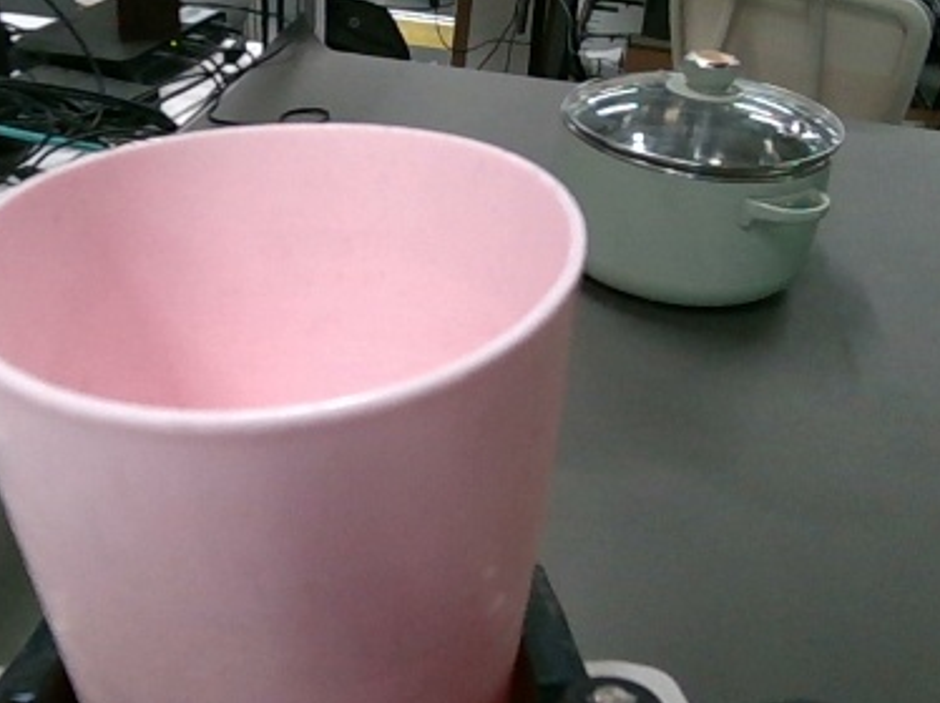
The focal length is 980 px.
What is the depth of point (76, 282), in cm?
12.0
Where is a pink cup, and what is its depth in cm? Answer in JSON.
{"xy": [262, 355], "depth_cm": 14.3}
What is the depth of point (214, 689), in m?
0.09
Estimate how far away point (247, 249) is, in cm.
13.7
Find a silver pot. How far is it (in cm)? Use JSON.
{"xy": [694, 166], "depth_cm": 76.5}
